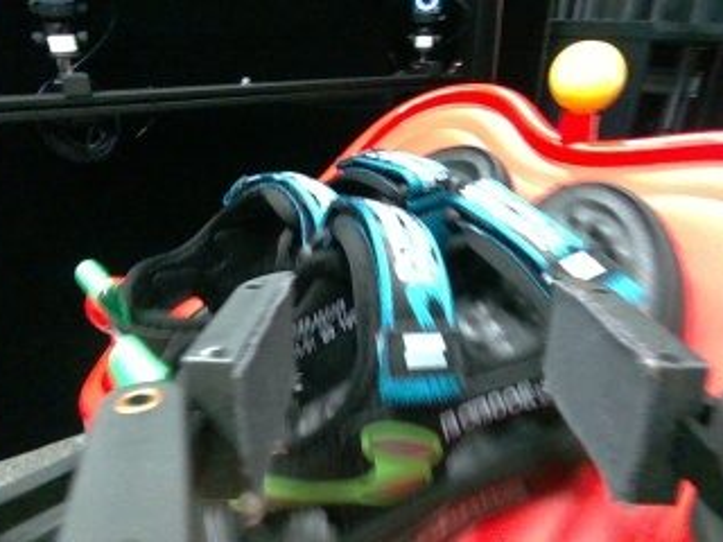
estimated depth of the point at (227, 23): 1.066 metres
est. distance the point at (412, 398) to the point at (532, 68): 1.448 metres
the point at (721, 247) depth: 0.182 metres
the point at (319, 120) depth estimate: 1.250 metres
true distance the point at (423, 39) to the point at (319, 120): 0.376 metres
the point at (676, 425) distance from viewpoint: 0.067 metres
